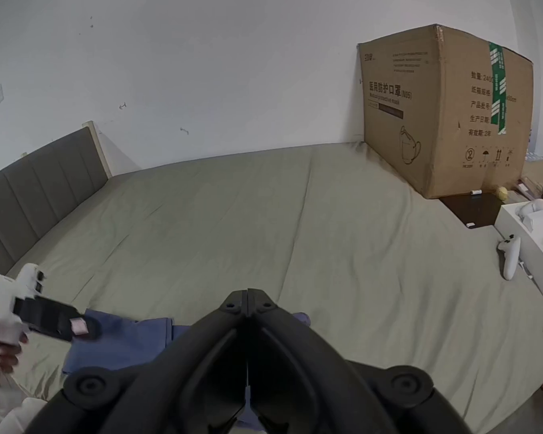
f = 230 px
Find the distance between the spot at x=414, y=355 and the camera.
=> Roughly 26.6 centimeters from the viewpoint.
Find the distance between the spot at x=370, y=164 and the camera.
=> Roughly 83.2 centimeters from the viewpoint.
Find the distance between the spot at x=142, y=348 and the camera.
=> Roughly 29.7 centimeters from the viewpoint.
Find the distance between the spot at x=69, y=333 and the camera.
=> Roughly 18.8 centimeters from the viewpoint.
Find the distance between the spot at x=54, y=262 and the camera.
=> Roughly 50.0 centimeters from the viewpoint.
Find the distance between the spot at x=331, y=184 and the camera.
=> Roughly 72.2 centimeters from the viewpoint.
